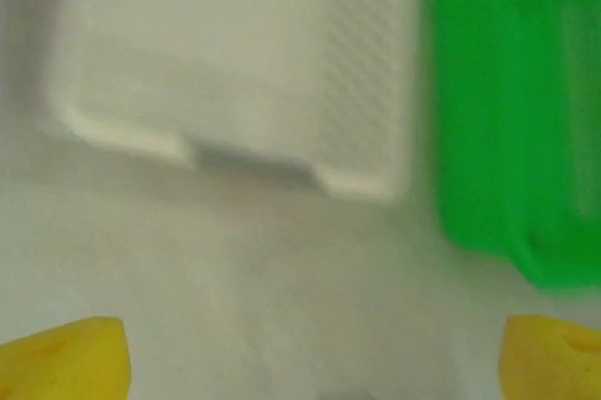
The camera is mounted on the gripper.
L/R offset to the white basket at (237, 0) from the tips? Answer in cm. Roughly is fine. Number only. Positive means right. -> -5
would 46 cm of forward travel leave the gripper short of the white basket at (237, 0) -> No.
